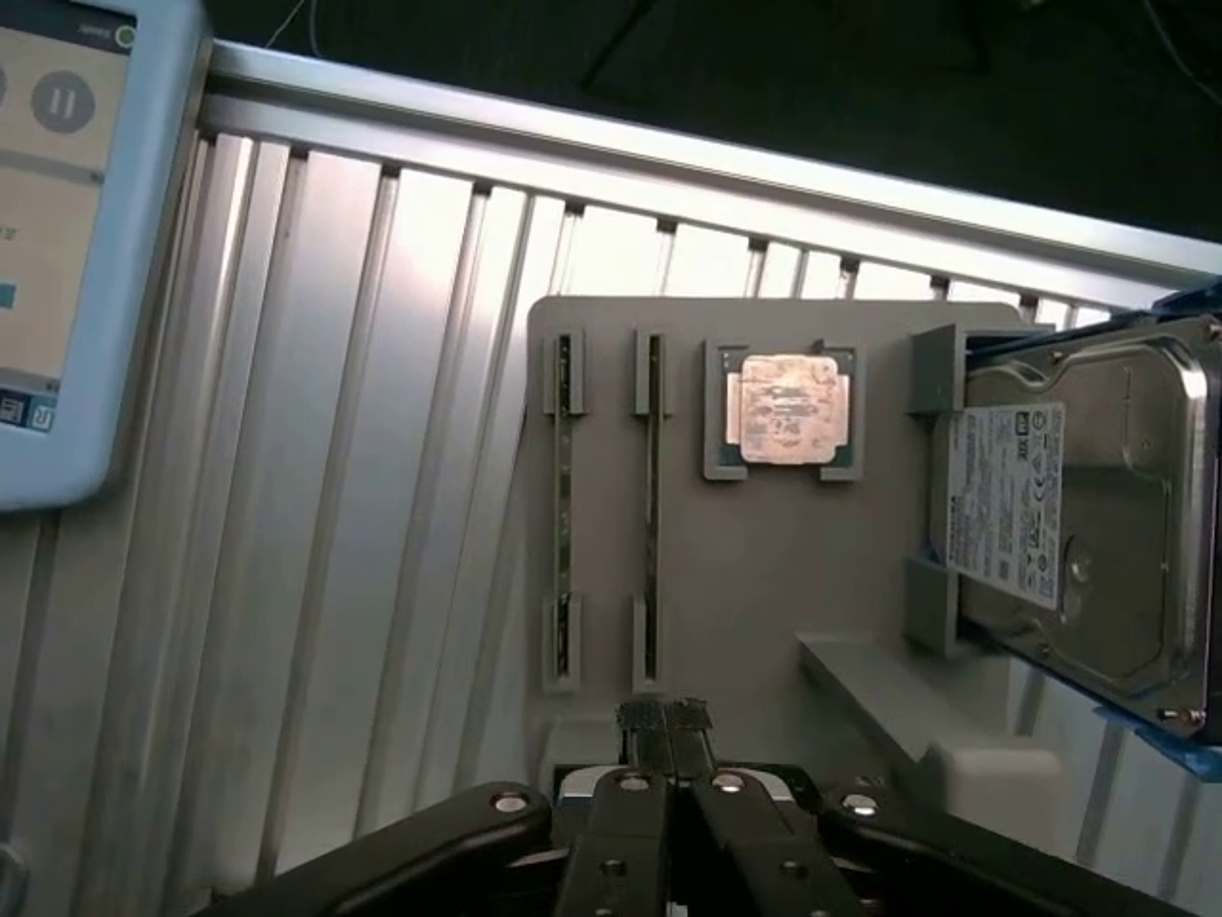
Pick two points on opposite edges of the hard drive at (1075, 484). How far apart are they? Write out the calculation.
Physical span ≈ 10.1 cm
Edge pixels: (1075, 335), (1075, 682)
Span in pixels = 682 - 335 = 347 px
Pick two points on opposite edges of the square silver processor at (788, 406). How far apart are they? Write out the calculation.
Physical span ≈ 4.3 cm
Edge pixels: (788, 356), (788, 465)
Span in pixels = 465 - 356 = 109 px
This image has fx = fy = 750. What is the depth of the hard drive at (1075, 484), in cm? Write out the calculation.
Depth = focal length * physical span / span in pixels = 750 * 10.1 / 347 = 21.8 cm
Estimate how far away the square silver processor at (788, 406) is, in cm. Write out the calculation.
Depth = focal length * physical span / span in pixels = 750 * 4.3 / 109 = 29.6 cm
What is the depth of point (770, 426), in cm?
30.1
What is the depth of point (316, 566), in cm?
32.2
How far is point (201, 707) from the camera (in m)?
0.325
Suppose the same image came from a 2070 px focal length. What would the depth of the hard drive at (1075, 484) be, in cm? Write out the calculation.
Depth = focal length * physical span / span in pixels = 2070 * 10.1 / 347 = 60.3 cm
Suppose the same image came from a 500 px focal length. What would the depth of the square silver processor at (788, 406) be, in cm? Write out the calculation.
Depth = focal length * physical span / span in pixels = 500 * 4.3 / 109 = 19.7 cm
